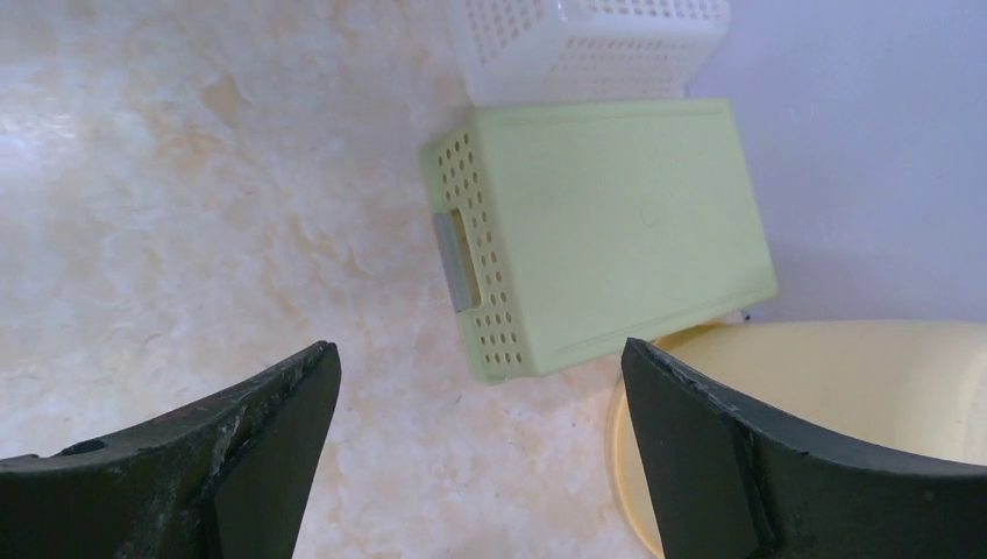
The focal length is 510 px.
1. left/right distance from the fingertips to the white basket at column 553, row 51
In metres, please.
Right: 0.052 metres.
